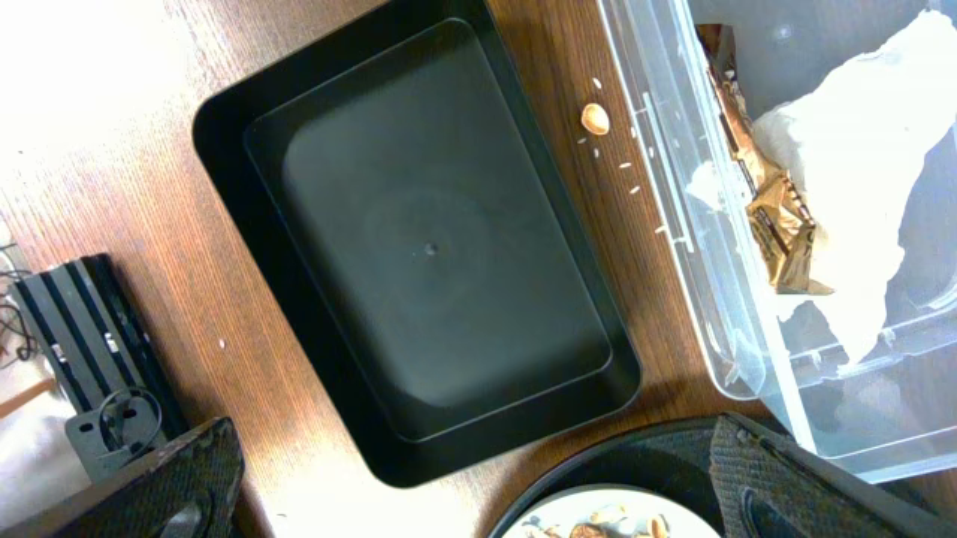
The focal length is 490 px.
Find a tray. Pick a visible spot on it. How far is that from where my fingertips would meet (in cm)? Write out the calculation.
Where the fingertips would meet: pixel (474, 441), depth ≈ 9.5 cm
Tray: pixel (374, 151), depth ≈ 31.5 cm
Ahead = object depth - fingertip depth = 31.5 - 9.5 = 22.0 cm
Right of the fingertips ≈ -6.7 cm
Down from the fingertips ≈ -11.0 cm
Distance = sqrt(ahead^2 + right^2 + down^2) = sqrt(22.0^2 + (-6.7)^2 + (-11.0)^2) = 25.5 cm
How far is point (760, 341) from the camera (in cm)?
24.4
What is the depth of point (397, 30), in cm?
28.8
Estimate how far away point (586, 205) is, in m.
0.316
